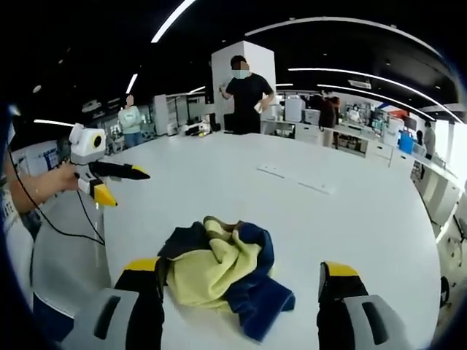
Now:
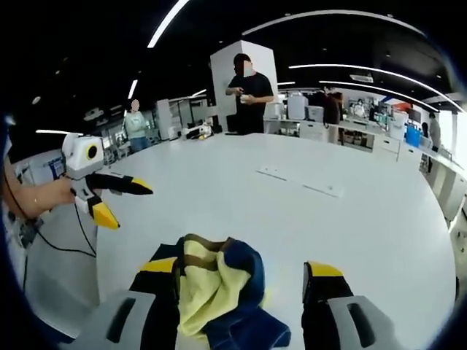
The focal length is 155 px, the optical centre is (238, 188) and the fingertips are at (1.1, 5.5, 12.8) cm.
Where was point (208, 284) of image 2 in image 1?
[231, 252]
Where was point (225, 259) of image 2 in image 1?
[240, 236]
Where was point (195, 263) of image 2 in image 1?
[218, 237]
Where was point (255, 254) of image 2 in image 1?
[264, 231]
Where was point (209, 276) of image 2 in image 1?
[230, 247]
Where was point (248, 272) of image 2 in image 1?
[259, 245]
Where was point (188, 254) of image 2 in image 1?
[211, 230]
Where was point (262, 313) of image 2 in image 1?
[270, 281]
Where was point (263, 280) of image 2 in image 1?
[272, 250]
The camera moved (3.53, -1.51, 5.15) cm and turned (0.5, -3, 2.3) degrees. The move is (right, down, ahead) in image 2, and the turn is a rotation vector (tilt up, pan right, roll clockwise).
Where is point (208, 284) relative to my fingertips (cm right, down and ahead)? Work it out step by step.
In image 1: (231, 252)
Lens distortion: too large to triangulate
Depth ≈ 13.4 cm
Right of the camera ≈ -3.1 cm
Down from the camera ≈ 9.8 cm
From the fingertips = (right, down, depth) - fingertips = (-3.1, 9.8, 13.4) - (1.1, 5.5, 12.8) = (-4.2, 4.3, 0.6) cm
Between the fingers? no
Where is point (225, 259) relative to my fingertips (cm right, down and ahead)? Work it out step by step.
In image 1: (240, 236)
Lens distortion: small
Corrected for the turn = (240, 236) rotated by (-0.5, 3, -2.3) degrees = (250, 237)
Parallax in x = 250 - 225 = 25 px
Pixels from centre = 250 - 238 = 12 px
Depth = (focal length * move right - pixels from centre * move ahead) / parallax = (155 * 3.53 - 12 * 5.15) / 25 = (547.15 - 61.8) / 25 = 485.35 / 25 = 19.4 cm
Right of the camera ≈ -1.7 cm
Down from the camera ≈ 9.6 cm
From the fingertips = (right, down, depth) - fingertips = (-1.7, 9.6, 19.4) - (1.1, 5.5, 12.8) = (-2.8, 4.1, 6.6) cm
Between the fingers? no
